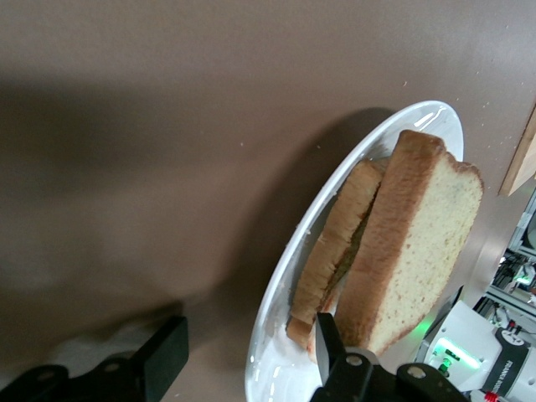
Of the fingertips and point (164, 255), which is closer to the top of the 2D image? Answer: Point (164, 255).
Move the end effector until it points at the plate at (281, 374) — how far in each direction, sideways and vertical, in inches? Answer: 0.7 in right and 1.8 in down.
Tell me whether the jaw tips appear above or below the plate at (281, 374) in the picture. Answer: Above.
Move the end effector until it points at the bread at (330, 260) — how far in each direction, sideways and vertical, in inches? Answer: 1.6 in right and 1.3 in up.
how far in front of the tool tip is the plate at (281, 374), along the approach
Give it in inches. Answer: 1.3 in.
